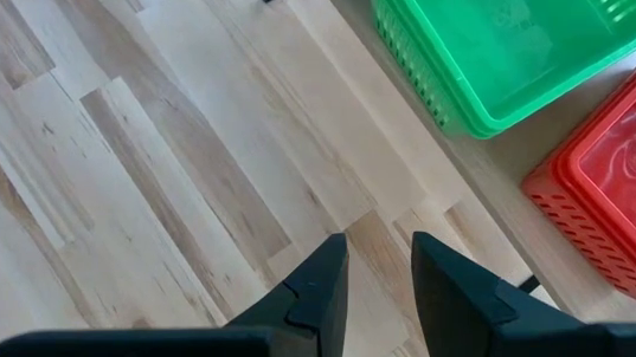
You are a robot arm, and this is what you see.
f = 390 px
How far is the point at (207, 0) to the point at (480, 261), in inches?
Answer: about 15.0 inches
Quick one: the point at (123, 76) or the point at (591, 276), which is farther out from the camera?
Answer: the point at (123, 76)
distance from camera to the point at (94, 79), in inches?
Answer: about 15.1 inches
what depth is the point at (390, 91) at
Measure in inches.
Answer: about 15.4 inches
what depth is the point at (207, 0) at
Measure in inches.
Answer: about 15.8 inches
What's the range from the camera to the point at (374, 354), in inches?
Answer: about 13.8 inches
